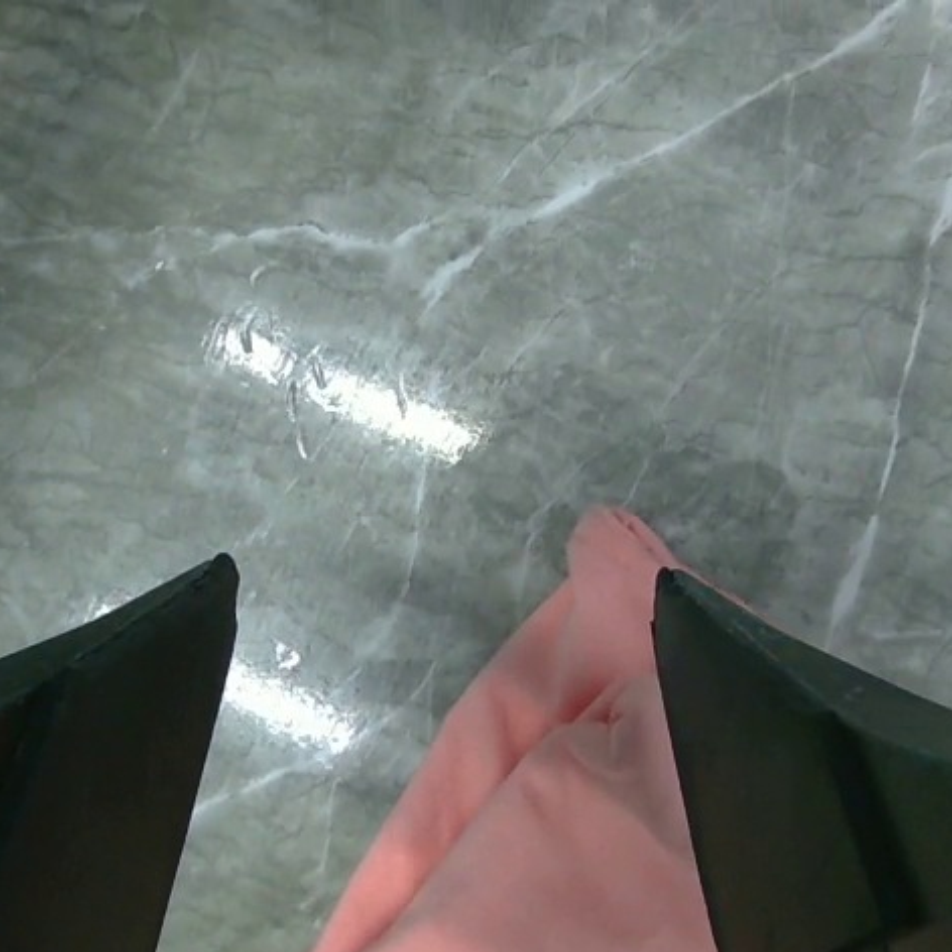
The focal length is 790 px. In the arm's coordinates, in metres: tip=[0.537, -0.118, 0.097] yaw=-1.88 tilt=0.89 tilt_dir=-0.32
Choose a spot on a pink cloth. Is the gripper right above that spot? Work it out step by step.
Pink cloth: at (533, 846)
Where the gripper would land: (454, 553)
Offset right in the image ≈ 0.021 m
Offset up in the image ≈ -0.069 m
Image right, in the arm's axes = (cos(yaw), sin(yaw)) = (cos(-1.88), sin(-1.88)) = (-0.304, -0.953)
Image up, in the arm's axes = (-sin(yaw), cos(yaw)) = (0.953, -0.304)
Move = offset right × image right + offset up × image up = 0.021 × (-0.304, -0.953) + (-0.069) × (0.953, -0.304) = (-0.072, 0.001) m
Goal = tip + move = (0.537, -0.118) + (-0.072, 0.001) = (0.465, -0.117) m
Length of the move = √((-0.072)² + 0.001²) = 0.072 m
Lined up (within 0.02 m)? 0.072 ≥ 0.02, so no
